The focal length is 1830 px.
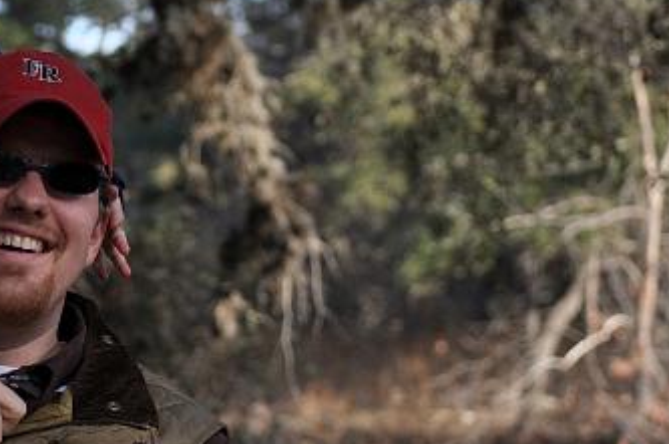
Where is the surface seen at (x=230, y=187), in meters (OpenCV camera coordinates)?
(-0.77, -0.25, 13.48)

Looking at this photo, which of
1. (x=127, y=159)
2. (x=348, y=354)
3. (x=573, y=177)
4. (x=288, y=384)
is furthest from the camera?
(x=127, y=159)

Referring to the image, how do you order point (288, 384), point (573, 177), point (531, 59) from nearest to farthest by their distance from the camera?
point (531, 59) < point (288, 384) < point (573, 177)

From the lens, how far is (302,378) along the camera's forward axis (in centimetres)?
2651

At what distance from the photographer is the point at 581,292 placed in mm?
24397

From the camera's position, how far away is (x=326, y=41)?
43.4 ft

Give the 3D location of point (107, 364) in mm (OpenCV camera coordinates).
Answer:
(-377, 237, 3034)

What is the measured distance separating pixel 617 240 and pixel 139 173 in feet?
79.0

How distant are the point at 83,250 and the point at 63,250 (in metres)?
0.06

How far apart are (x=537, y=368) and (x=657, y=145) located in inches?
150

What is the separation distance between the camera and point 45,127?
2.98 m

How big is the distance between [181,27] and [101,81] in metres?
2.53

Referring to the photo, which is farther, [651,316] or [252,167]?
[651,316]

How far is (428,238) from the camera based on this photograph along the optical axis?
29.6 meters

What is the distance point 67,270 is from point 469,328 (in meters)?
29.4

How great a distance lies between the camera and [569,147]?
14.4 m

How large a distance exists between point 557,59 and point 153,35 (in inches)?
110

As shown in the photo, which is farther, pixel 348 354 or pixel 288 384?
pixel 348 354

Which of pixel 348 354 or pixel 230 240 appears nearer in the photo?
pixel 230 240

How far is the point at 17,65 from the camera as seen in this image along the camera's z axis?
2959 mm

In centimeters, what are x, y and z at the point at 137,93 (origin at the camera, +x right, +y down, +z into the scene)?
(-140, -91, 1293)

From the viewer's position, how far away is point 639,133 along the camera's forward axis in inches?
824

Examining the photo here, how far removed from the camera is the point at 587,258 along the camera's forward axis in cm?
2424
